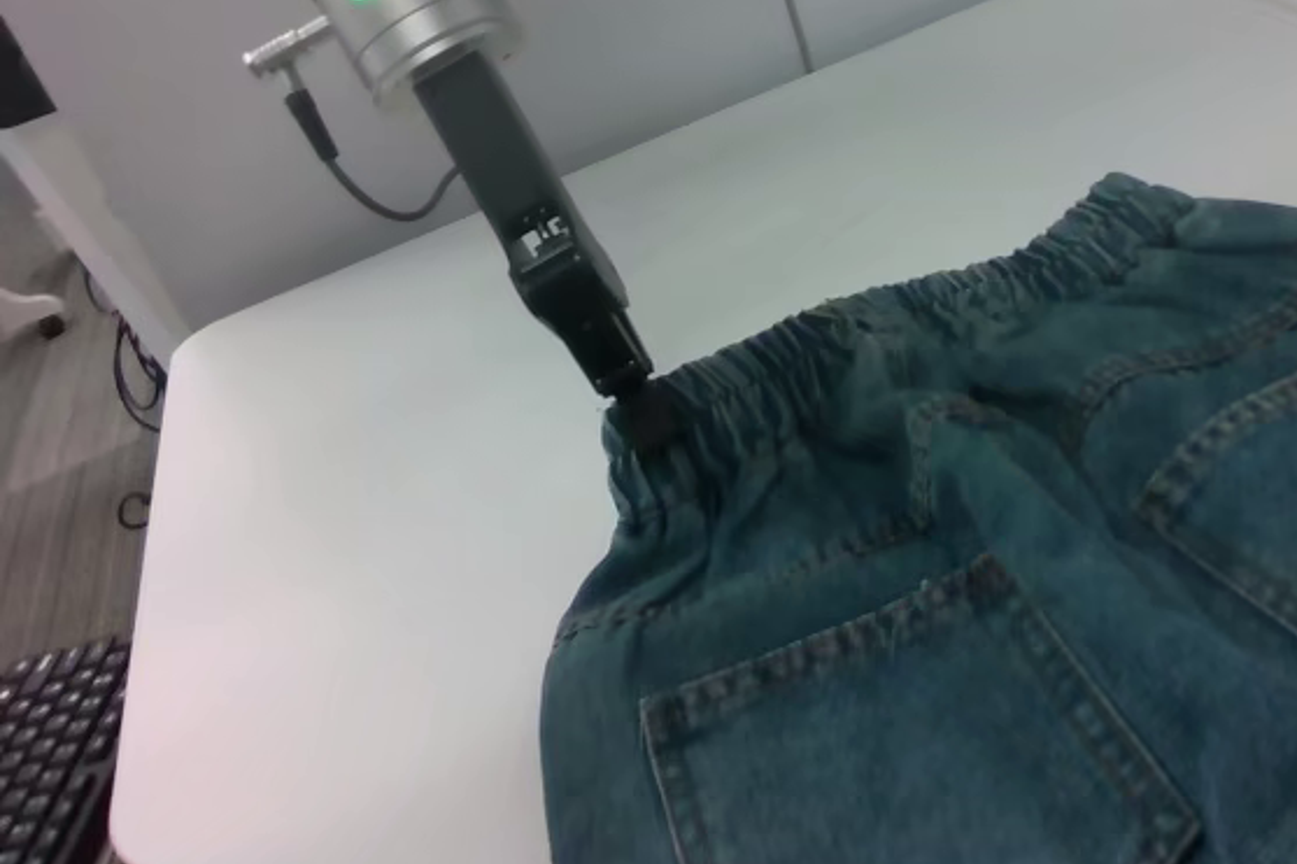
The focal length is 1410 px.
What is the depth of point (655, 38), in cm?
82.9
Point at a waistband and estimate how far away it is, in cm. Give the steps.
Location: (741, 399)
Edge pixels: (611, 474), (1160, 186)
Span in the image = √((1160 - 611)² + (474 - 186)²) = 620 px
True span ≈ 23.3 cm
Depth = focal length × true span / span in the image = 1410 × 23.3 / 620 = 53.0 cm
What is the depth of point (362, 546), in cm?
55.9
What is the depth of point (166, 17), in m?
0.755
